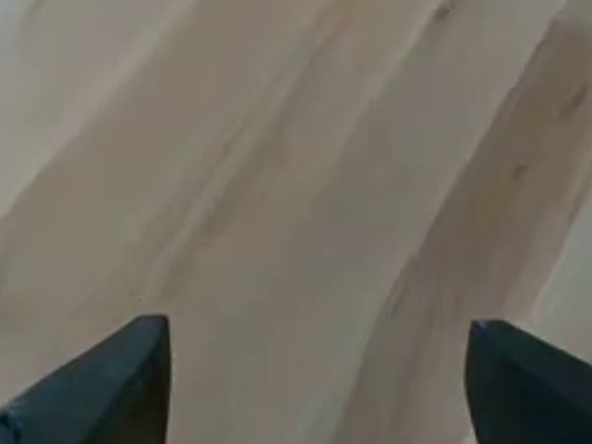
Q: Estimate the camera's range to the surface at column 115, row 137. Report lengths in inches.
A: 11.8 inches
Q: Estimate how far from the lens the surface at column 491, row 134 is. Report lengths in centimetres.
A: 30.7 centimetres
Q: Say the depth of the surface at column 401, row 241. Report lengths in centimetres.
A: 28.4 centimetres
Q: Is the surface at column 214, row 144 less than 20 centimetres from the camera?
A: No
